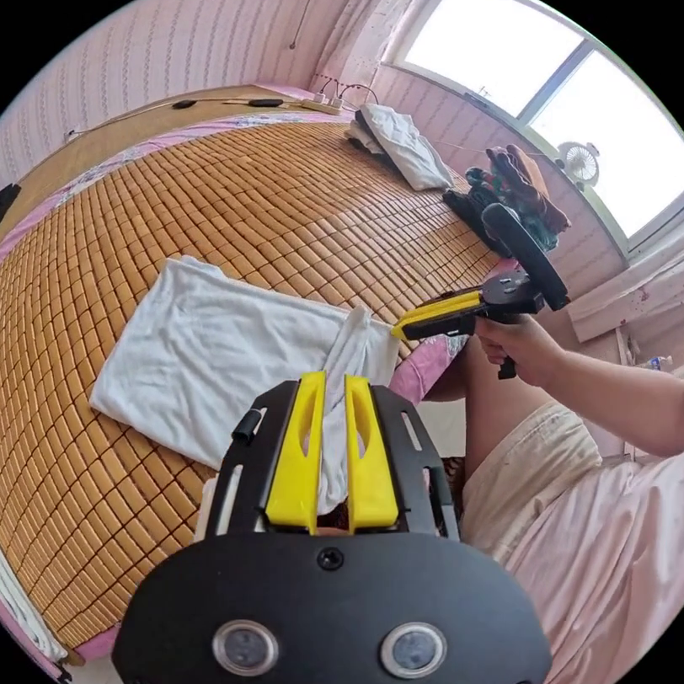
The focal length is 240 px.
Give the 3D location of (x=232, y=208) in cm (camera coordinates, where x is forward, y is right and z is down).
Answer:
(37.4, -19.8, -24.9)

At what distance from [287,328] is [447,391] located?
0.41 meters

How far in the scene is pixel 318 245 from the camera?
38.3 centimetres

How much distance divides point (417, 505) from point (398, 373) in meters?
0.27

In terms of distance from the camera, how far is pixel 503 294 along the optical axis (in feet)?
0.68

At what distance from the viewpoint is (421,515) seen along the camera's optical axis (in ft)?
0.17

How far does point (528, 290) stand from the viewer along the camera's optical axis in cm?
19.1

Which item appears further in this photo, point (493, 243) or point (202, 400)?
point (493, 243)

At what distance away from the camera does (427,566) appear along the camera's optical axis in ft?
0.12

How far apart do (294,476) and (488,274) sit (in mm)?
644

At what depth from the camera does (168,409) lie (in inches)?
8.45

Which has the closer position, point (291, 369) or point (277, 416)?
point (277, 416)

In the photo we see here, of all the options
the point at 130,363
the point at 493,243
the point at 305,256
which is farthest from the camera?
the point at 493,243

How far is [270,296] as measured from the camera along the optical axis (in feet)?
1.01

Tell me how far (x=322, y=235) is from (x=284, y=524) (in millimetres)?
416

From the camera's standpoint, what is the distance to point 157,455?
19.1cm

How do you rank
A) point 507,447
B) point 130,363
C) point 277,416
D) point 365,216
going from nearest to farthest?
1. point 277,416
2. point 130,363
3. point 507,447
4. point 365,216

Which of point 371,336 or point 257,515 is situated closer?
point 257,515

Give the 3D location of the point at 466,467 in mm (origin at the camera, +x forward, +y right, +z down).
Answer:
(335, 215, 208)

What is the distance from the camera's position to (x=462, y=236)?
56.7cm

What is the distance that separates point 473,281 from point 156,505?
67.1cm

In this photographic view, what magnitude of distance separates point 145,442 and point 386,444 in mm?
270

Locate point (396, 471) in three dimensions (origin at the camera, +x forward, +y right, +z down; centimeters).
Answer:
(6.7, 1.8, 4.1)
